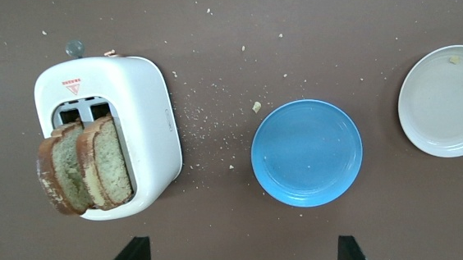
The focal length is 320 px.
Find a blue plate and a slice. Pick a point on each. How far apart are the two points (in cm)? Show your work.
Blue plate: pixel (307, 148), depth ≈ 58.3 cm
Slice: pixel (57, 163), depth ≈ 36.4 cm
Offset in the image plane ≈ 31.6 cm
Depth offset = 58.3 - 36.4 = 21.9 cm
Straight-line distance = √(offset in the image plane² + depth offset²) = √(31.6² + 21.9²) = 38.4 cm
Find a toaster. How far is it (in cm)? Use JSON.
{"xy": [88, 88], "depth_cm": 40.6}
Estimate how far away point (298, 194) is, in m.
0.593
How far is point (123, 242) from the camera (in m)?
0.619
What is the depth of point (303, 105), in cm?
56.2
